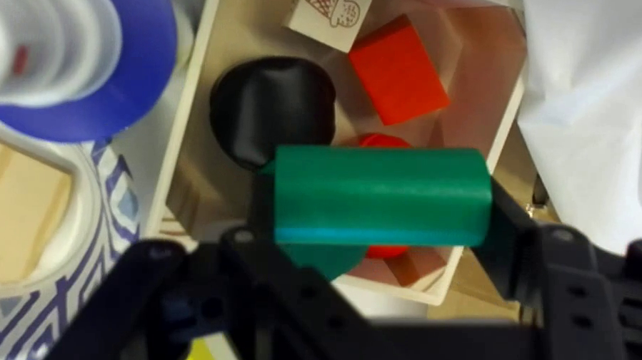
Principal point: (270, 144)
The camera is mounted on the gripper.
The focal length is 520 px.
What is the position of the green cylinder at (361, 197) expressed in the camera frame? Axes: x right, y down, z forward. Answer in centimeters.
(2.5, 1.5, 14.7)
